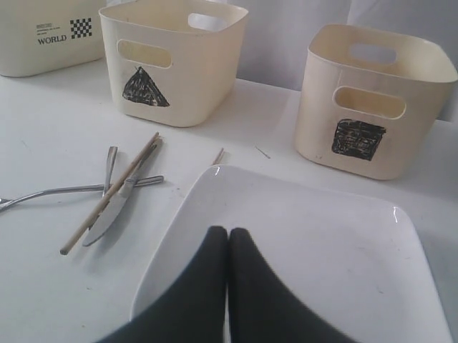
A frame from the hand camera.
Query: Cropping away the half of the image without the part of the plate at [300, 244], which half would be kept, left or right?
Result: right
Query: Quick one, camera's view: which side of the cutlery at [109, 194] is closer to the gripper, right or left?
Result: right
